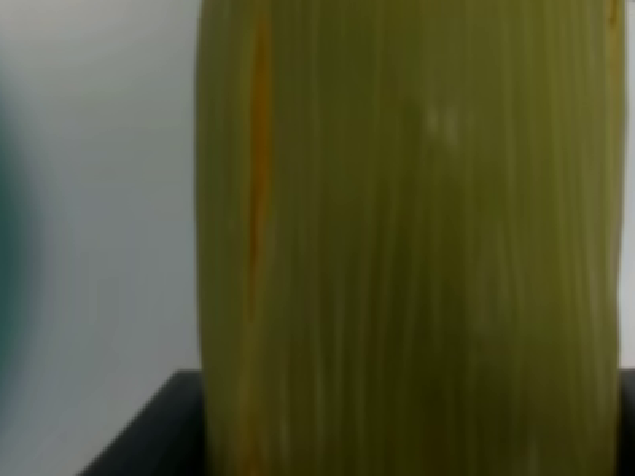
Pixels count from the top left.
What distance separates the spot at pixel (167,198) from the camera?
226 millimeters, roughly.
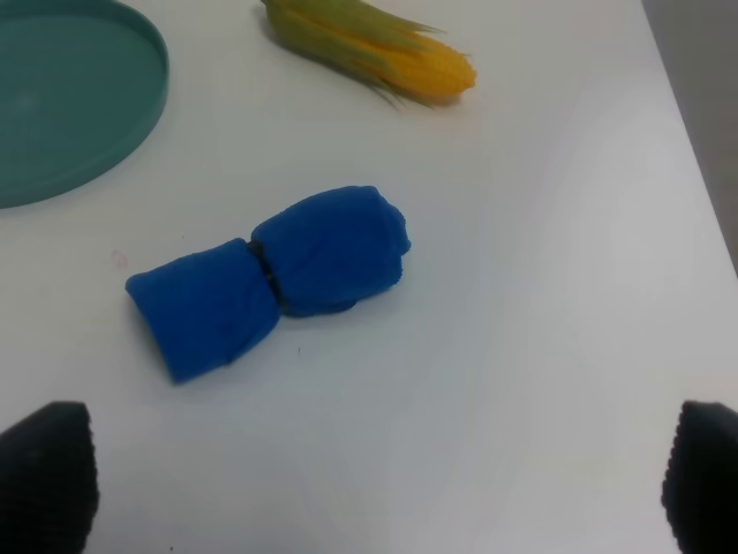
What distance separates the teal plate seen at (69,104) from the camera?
529 millimeters, roughly.
